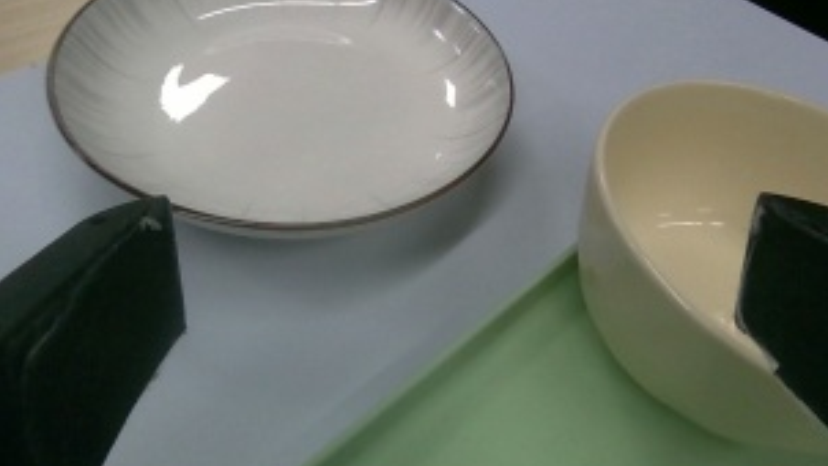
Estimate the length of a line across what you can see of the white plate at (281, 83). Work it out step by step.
True size ≈ 17.3 cm
Edges: (50, 91), (511, 91)
Size in pixels = 511 − 50 = 461 px
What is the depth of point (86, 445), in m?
0.07
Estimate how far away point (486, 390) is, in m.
0.18
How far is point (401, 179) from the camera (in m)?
0.23
